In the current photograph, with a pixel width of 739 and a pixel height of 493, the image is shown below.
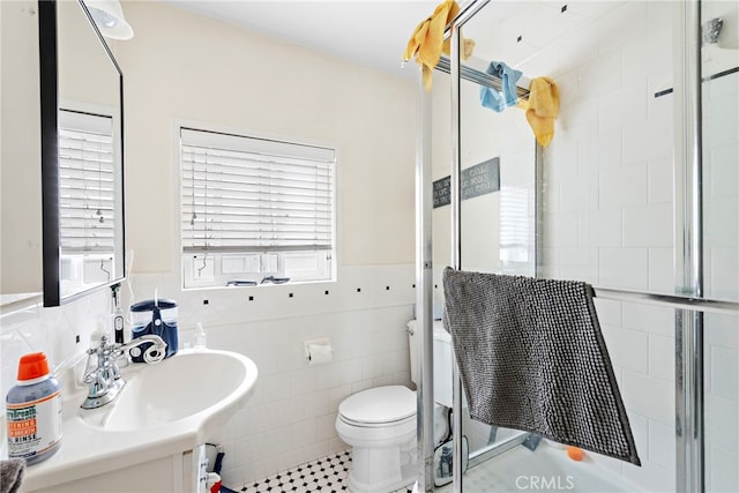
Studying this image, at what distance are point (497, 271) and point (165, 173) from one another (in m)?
1.52

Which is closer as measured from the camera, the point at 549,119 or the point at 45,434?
the point at 45,434

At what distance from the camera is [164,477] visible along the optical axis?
671mm

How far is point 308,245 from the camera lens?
1.87 metres

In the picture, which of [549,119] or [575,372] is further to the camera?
[549,119]

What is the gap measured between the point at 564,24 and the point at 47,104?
5.62ft

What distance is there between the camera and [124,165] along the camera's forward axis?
1311 millimetres

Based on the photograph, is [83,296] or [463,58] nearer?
[83,296]

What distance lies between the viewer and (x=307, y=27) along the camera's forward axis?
1.61m

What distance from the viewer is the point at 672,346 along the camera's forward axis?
1.04 m

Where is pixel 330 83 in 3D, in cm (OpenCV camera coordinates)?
(-23, -96, 186)

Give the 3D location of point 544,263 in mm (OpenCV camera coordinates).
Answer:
(732, 72, 1321)

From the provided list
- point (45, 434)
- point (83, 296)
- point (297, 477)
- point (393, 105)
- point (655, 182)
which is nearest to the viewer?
point (45, 434)

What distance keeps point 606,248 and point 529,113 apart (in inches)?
24.3

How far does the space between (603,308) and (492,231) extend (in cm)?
49

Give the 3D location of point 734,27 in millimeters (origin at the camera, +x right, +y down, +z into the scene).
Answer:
(993, -596, 858)

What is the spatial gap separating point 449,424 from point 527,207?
93 cm

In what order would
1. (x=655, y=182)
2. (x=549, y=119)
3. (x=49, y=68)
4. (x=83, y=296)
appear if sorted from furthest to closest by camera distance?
1. (x=549, y=119)
2. (x=655, y=182)
3. (x=83, y=296)
4. (x=49, y=68)

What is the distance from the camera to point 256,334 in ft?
5.34

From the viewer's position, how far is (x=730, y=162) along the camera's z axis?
2.89 feet

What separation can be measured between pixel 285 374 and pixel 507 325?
51.7 inches

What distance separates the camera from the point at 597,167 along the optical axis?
1199 millimetres

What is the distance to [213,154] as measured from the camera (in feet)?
5.32
